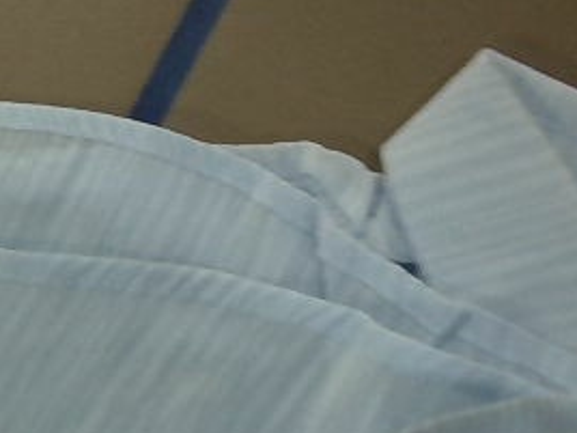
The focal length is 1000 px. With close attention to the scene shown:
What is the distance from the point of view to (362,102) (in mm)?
276

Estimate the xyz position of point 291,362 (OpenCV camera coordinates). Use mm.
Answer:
(1, 39, 270)

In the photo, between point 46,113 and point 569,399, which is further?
point 46,113

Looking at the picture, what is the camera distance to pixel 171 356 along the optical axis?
0.896 feet

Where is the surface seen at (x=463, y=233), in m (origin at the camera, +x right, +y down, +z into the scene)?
(0.045, 0.004, 0.272)

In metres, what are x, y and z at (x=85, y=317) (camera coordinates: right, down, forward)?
(-0.057, 0.029, 0.276)

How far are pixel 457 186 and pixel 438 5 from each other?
4.9 centimetres

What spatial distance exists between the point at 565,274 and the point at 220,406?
0.314 feet

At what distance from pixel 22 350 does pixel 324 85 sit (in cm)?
11.3

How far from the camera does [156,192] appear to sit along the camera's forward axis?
0.908 ft

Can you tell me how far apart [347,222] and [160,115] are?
0.197 ft

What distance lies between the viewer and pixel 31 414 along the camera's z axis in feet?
0.908

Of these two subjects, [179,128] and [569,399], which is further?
[179,128]

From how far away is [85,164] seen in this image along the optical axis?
0.280m

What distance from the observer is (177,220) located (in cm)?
27.6

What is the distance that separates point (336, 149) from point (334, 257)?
29mm

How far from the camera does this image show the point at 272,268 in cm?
27.4

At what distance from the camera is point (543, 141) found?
0.891 feet

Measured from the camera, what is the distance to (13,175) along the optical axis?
0.925 feet

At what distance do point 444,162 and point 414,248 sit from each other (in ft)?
0.079
